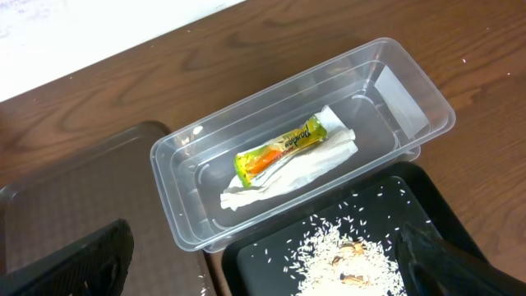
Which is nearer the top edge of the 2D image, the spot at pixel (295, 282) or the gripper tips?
The gripper tips.
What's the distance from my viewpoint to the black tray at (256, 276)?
34.0 cm.
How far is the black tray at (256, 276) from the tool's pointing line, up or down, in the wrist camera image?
22.1 cm down.
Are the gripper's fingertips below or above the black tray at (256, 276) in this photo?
Above.
